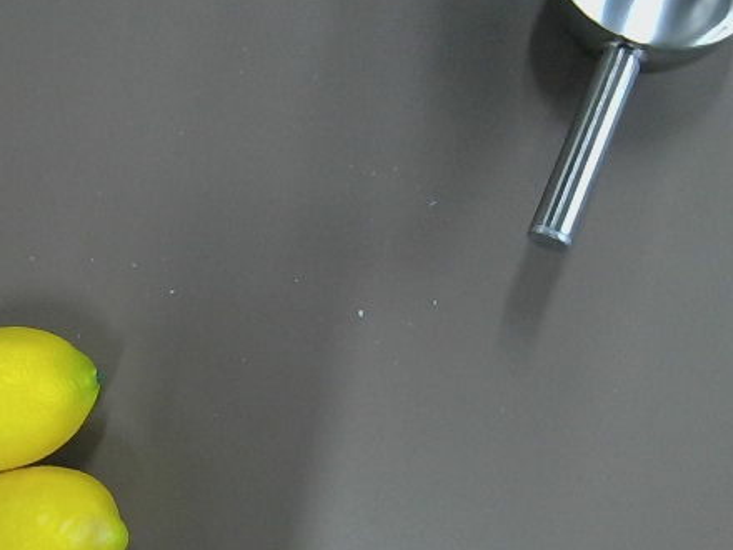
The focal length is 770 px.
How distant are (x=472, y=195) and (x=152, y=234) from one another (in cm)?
16.3

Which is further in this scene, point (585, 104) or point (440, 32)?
point (440, 32)

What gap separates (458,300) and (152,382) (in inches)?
6.28

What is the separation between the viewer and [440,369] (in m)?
0.379

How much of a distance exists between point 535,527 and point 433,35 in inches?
9.72

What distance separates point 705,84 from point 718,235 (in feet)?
0.243

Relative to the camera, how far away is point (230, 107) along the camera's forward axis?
395mm

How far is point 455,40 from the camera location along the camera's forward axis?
0.393 m

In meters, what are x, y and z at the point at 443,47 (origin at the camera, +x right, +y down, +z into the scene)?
(0.039, -0.114, 0.393)

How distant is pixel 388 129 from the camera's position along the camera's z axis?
0.391 metres

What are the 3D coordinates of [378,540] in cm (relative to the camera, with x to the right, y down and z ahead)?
(0.6, 12.9, 37.3)

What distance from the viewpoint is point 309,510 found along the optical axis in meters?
0.375

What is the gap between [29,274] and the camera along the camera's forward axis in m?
0.392

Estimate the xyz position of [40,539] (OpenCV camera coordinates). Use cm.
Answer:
(-14.0, 11.4, 32.1)

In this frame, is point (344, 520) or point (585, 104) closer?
point (585, 104)

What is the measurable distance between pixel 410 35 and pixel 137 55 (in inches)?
5.60

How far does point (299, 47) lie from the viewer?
0.397 metres

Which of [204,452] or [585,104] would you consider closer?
[585,104]

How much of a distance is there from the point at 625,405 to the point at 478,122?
0.155 meters

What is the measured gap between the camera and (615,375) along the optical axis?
0.375 m

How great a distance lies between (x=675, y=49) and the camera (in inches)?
13.54
